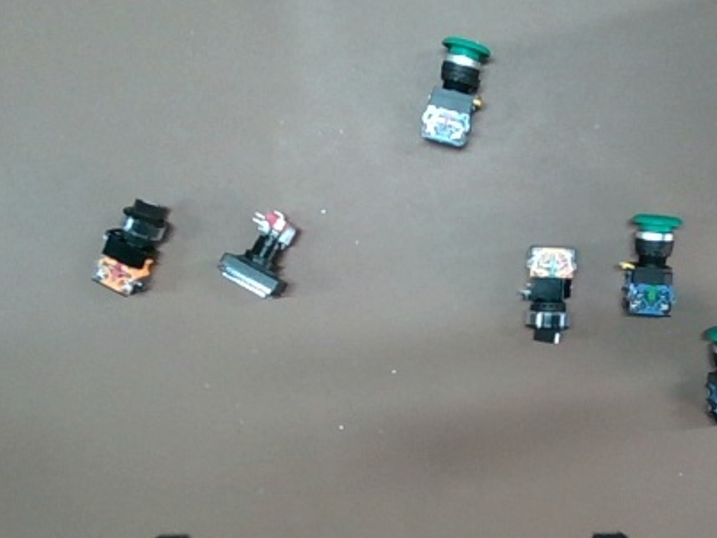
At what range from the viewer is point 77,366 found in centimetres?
62.1

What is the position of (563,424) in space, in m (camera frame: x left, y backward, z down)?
(-0.171, -0.554, 0.130)

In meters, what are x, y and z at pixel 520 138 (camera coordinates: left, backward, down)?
(-0.129, -0.543, -0.104)

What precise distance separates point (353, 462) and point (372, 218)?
208 mm

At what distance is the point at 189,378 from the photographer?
1.985ft

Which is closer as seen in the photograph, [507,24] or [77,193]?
[507,24]

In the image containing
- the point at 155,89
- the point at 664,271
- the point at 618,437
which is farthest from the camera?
the point at 155,89

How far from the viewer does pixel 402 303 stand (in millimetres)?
569

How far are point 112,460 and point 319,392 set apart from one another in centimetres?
19.7

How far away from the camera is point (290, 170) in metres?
0.576

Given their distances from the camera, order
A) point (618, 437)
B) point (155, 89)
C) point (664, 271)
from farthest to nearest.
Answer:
point (155, 89) > point (618, 437) > point (664, 271)

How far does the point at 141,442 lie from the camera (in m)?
0.617

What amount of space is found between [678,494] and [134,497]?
0.473 meters

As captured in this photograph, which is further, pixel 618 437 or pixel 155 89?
pixel 155 89

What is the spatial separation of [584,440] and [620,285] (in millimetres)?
133

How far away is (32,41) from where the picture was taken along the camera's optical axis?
23.76 inches

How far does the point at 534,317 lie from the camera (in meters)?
0.536

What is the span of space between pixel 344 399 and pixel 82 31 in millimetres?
369

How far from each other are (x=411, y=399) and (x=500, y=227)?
16.2 centimetres

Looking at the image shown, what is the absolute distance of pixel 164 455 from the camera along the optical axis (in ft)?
2.017

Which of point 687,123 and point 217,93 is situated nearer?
point 687,123

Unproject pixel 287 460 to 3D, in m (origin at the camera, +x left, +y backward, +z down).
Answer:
(0.060, -0.597, 0.166)

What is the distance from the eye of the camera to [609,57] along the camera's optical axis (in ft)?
1.727
